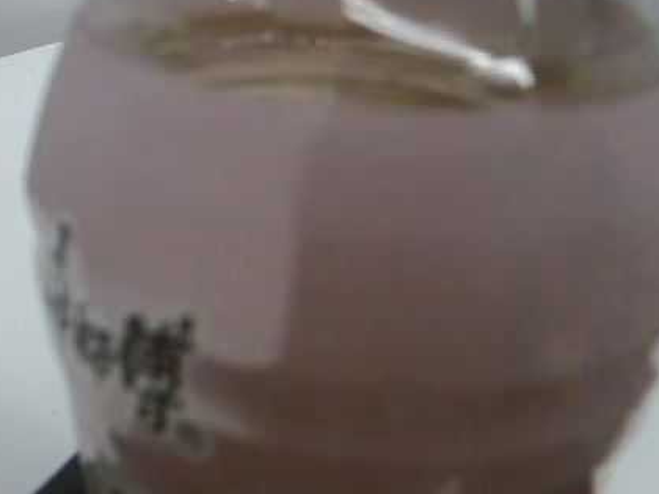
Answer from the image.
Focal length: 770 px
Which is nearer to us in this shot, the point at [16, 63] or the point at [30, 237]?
The point at [30, 237]
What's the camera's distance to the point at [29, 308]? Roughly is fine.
31 centimetres
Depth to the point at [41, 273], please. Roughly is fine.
34 centimetres
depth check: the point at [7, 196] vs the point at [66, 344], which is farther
The point at [7, 196]
